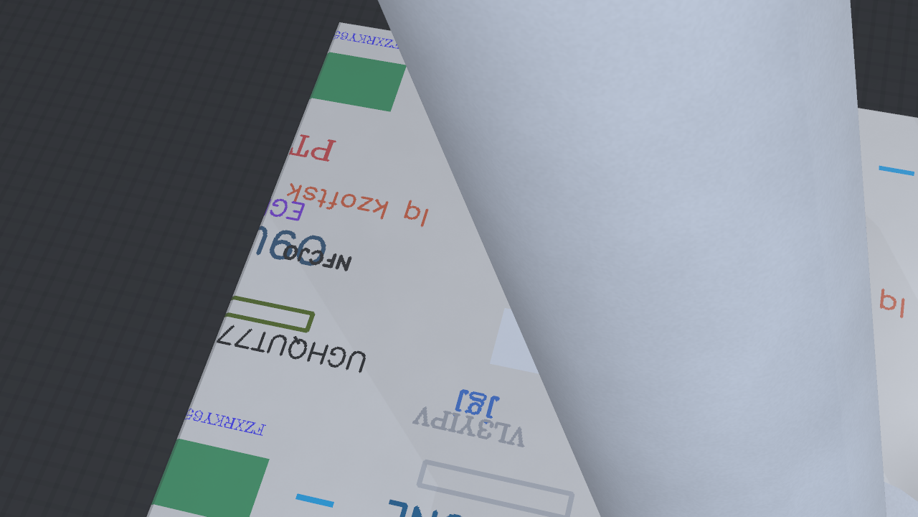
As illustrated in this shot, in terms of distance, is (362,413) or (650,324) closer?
(650,324)

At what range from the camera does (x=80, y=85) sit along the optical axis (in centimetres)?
191.4

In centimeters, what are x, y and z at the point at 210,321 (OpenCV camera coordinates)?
(-32.3, 8.2, 169.7)

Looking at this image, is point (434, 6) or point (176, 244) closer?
point (434, 6)

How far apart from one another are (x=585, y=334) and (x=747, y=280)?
31 millimetres

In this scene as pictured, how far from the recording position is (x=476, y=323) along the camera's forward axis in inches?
28.18

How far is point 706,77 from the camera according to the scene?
17.6 centimetres

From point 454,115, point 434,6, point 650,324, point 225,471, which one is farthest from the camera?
point 225,471

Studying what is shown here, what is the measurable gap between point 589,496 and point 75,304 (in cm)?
120.4

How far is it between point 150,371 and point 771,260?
5.005ft

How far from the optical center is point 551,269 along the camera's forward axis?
0.702 ft

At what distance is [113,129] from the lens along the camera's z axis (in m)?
1.87

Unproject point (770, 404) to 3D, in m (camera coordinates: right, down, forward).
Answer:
(0.057, 0.027, 0.240)

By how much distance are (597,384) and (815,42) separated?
0.08m

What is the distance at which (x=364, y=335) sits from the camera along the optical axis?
2.346ft

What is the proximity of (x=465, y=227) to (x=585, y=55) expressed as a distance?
0.58m

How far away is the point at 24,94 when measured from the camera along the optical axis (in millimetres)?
1909

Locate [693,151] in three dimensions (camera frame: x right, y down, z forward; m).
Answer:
(0.033, -0.015, 0.186)

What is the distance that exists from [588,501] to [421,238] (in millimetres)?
181

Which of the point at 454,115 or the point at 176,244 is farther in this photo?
the point at 176,244

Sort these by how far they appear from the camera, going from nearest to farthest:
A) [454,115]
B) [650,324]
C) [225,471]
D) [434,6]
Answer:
[434,6]
[454,115]
[650,324]
[225,471]

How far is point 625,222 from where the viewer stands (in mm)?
197

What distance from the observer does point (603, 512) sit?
0.30 m
